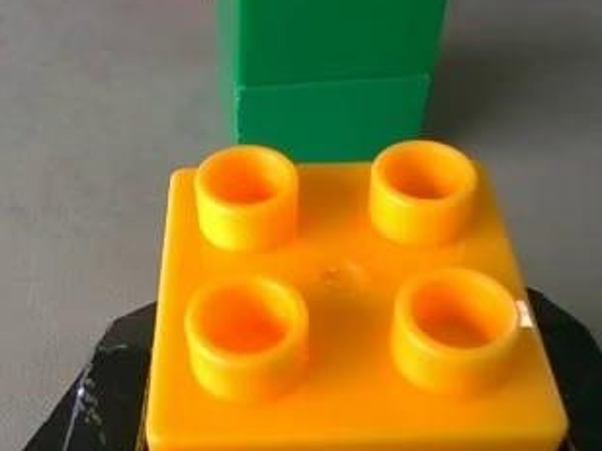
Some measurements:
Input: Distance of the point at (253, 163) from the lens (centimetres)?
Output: I'd estimate 8 cm.
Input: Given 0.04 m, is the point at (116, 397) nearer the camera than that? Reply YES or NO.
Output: NO
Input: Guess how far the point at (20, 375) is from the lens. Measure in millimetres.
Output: Looks like 102 mm.
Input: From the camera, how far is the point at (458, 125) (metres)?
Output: Depth: 0.15 m.
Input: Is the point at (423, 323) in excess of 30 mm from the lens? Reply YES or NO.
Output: YES
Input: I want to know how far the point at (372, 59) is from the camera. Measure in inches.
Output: About 5 in from the camera.
